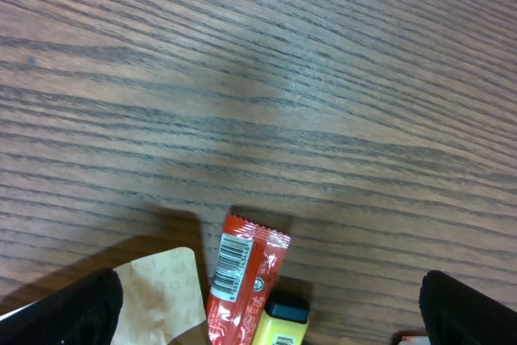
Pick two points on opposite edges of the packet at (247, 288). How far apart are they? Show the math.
True span ≈ 2.9 cm
Edge pixels: (215, 276), (268, 296)
Apparent span = √((268 − 215)² + (296 − 276)²) = 57 px
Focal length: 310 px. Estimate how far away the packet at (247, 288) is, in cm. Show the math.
Distance from the camera = focal length × true span ÷ apparent span = 310 × 2.9 ÷ 57 = 15.8 cm
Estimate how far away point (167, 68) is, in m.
0.142
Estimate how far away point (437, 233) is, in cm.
16.9
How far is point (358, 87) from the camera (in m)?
0.150
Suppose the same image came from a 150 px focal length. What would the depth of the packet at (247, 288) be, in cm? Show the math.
Distance from the camera = focal length × true span ÷ apparent span = 150 × 2.9 ÷ 57 = 7.6 cm
